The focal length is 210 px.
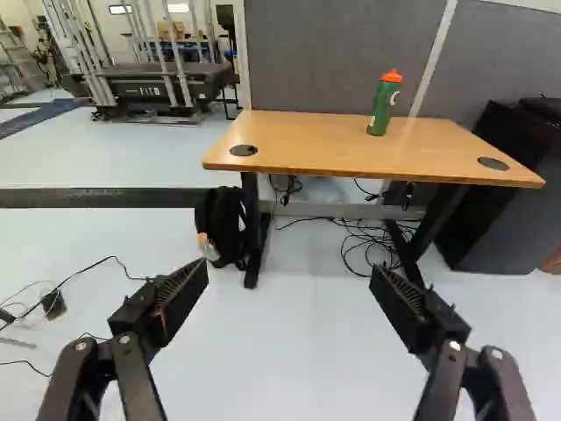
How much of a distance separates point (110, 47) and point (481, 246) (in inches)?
334.49

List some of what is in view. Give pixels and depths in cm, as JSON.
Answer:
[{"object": "green bottle", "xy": [379, 105], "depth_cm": 74.6}, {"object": "black backpack", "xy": [229, 225], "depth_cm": 100.2}, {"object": "table", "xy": [298, 140], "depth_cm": 75.2}, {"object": "dark strip", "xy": [97, 199], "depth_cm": 157.4}]

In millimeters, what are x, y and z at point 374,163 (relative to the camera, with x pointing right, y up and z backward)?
(261, 171, -633)

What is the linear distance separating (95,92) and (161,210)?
250.7cm

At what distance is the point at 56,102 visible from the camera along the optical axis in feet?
12.590

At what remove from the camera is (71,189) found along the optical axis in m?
1.658

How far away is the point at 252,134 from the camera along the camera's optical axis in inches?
30.90

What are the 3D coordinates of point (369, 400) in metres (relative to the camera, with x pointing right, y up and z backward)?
(0.283, -0.636, -0.725)

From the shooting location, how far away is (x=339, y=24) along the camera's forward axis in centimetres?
83.9

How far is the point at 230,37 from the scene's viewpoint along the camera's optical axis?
4301mm

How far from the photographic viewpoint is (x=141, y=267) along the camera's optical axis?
112.6 centimetres

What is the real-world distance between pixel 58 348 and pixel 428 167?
156.1 cm

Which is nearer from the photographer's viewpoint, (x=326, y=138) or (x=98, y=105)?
(x=326, y=138)

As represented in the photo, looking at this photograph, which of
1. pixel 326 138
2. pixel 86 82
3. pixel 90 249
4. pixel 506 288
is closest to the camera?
pixel 326 138

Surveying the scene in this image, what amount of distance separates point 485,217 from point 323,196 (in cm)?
81.6

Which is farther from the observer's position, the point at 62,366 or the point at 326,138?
the point at 326,138

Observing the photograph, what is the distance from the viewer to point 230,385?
750 mm

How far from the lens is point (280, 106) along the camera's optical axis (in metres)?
1.055
